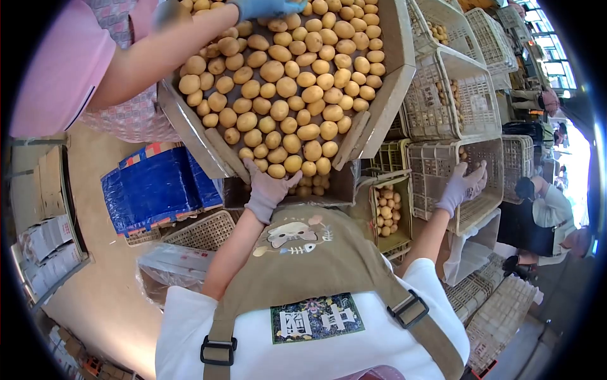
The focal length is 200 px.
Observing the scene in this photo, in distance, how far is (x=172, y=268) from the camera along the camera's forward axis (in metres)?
0.70

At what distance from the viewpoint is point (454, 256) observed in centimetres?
60.9

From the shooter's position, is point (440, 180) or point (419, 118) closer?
point (440, 180)

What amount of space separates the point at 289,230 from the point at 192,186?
730 millimetres

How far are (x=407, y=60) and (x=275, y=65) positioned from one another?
0.31 metres

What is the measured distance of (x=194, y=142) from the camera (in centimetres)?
33.6

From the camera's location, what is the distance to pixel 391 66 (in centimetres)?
39.3

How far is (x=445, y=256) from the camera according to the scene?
65.8cm

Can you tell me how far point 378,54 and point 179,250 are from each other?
1233 mm

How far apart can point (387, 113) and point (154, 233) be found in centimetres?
133.4

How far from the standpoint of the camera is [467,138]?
20.26 inches

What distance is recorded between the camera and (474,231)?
584 mm

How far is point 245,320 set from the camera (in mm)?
181

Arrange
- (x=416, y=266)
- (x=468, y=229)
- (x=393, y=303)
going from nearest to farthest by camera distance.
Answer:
(x=393, y=303)
(x=416, y=266)
(x=468, y=229)

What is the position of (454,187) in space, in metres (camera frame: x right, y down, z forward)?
(0.327, -0.006, 0.333)

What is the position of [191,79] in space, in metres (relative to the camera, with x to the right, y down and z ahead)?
(-0.236, -0.231, 0.310)

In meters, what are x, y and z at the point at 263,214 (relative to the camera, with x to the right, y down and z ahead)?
(-0.087, 0.052, 0.409)

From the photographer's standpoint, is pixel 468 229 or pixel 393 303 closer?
pixel 393 303

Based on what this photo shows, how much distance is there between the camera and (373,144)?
400 millimetres

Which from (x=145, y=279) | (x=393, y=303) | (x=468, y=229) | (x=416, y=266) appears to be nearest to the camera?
(x=393, y=303)

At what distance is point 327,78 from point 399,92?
0.559 feet

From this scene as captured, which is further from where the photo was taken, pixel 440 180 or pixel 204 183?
pixel 204 183

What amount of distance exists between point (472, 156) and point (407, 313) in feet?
3.95
